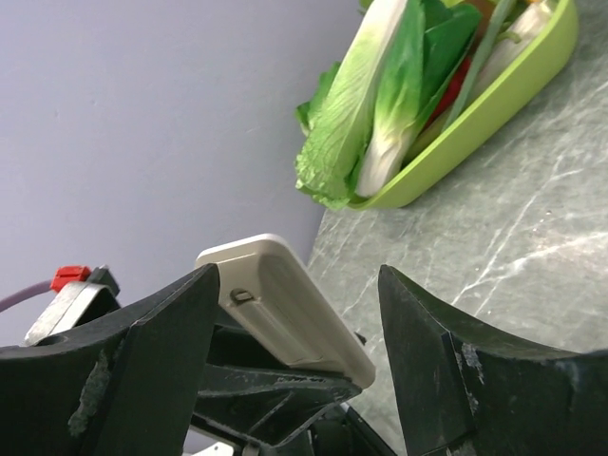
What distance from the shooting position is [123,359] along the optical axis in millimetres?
75

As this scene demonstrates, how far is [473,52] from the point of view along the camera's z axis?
380 mm

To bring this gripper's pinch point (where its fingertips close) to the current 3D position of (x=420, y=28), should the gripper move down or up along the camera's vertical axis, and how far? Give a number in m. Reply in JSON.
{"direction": "up", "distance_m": 0.209}

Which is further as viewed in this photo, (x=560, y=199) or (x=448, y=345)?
(x=560, y=199)

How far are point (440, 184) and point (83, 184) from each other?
20.65 inches

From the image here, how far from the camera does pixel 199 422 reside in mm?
231

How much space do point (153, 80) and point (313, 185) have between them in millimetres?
337

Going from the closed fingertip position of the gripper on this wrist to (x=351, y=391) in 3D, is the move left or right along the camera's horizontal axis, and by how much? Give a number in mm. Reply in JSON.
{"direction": "right", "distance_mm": 28}

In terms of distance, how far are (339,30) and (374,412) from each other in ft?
2.169

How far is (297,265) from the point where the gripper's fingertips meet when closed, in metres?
0.019

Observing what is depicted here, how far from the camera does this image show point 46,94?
1.719 ft

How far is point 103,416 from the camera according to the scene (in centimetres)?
6.9

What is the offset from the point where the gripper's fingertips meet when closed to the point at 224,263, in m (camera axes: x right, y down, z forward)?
(-0.033, -0.002, 0.015)

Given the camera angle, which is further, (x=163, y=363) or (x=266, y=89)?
(x=266, y=89)

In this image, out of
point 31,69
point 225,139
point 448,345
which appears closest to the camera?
point 448,345

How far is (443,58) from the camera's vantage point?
14.52 inches

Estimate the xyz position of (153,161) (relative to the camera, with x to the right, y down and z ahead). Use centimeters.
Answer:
(-25.5, -10.5, 60.4)

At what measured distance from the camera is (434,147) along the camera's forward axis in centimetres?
41.7

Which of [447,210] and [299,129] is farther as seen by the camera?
[299,129]

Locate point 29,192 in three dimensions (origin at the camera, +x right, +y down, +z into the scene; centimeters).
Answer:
(-40.7, -4.9, 53.6)

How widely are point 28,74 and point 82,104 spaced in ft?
0.232

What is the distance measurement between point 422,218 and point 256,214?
1.045 feet

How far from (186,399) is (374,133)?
0.400 meters

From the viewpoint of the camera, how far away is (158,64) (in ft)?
1.908

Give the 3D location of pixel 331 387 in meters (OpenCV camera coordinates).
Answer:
(0.011, 0.089, 0.205)

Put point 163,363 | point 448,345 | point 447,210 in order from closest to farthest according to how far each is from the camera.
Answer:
1. point 448,345
2. point 163,363
3. point 447,210

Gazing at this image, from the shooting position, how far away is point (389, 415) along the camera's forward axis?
473 mm
